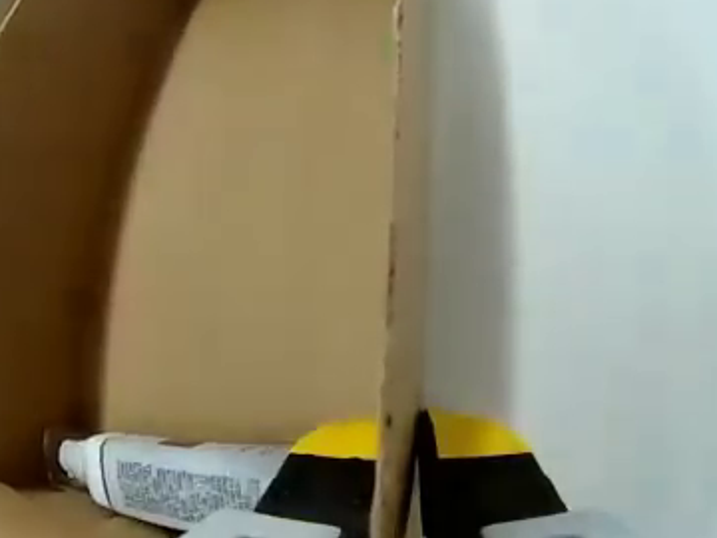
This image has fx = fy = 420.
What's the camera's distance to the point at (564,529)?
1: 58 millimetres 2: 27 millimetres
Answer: 1
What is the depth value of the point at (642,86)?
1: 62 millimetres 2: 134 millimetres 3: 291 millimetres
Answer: 2
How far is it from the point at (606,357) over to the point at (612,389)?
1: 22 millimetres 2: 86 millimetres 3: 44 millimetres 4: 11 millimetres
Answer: 4
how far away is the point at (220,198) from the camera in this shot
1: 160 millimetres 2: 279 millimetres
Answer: 1
